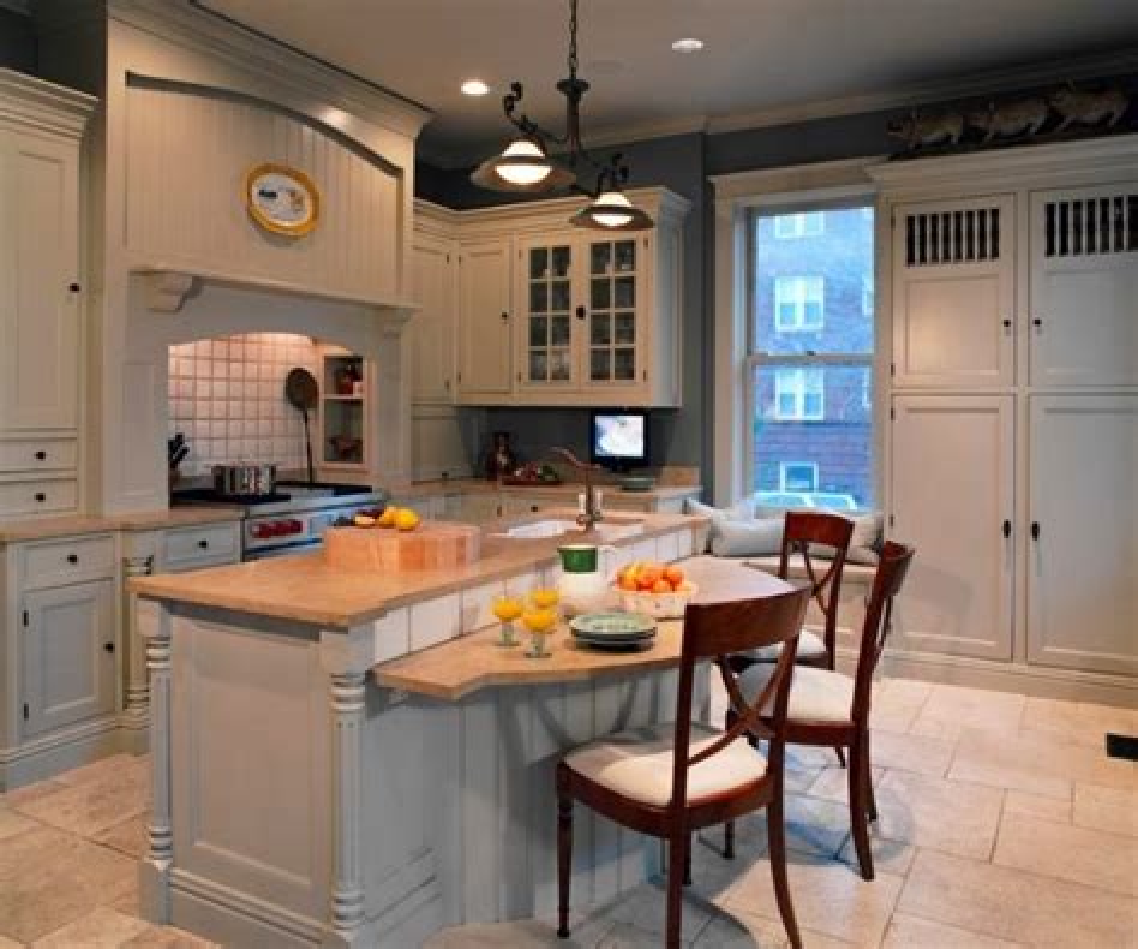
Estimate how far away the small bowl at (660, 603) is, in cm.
263.7
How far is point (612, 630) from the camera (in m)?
2.37
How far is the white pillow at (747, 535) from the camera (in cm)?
505.5
